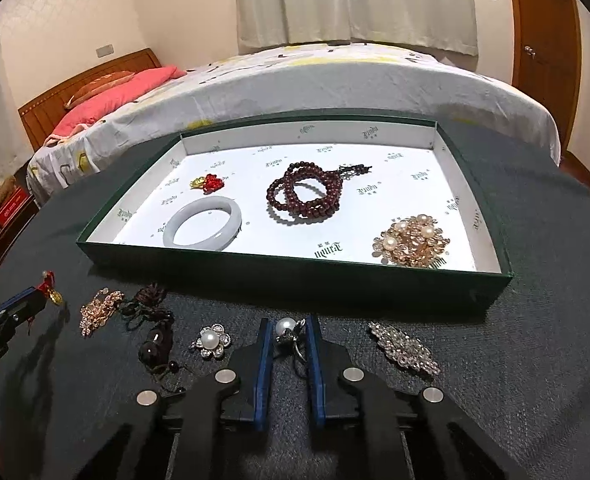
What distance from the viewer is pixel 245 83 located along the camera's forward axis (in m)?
0.475

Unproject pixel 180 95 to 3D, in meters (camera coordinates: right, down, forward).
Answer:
(-0.277, -0.362, 0.522)

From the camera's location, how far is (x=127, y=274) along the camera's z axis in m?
0.185

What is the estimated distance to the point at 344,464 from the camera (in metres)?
0.081

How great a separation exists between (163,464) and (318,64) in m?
0.569

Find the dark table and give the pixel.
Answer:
[540, 359]

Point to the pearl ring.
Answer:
(286, 331)

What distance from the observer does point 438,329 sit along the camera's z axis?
12.1 cm

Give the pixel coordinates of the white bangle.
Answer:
[202,228]

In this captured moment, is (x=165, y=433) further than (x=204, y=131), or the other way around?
(x=204, y=131)

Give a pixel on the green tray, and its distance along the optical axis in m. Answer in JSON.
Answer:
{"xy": [286, 274], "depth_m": 0.133}

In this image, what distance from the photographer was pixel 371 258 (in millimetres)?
161

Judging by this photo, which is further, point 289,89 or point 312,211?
point 289,89

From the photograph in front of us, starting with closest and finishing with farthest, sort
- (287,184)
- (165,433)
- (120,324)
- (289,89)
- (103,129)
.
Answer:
(165,433) → (120,324) → (287,184) → (289,89) → (103,129)

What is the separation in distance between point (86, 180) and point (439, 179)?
613mm

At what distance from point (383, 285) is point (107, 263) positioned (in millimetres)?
223

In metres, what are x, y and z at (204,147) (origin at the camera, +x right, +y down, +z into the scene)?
(-0.123, -0.129, 0.325)

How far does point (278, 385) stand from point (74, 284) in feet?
0.761

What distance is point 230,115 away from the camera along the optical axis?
0.513 m

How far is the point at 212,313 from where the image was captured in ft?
0.491

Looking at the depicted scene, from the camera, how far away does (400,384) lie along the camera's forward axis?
10.4 centimetres
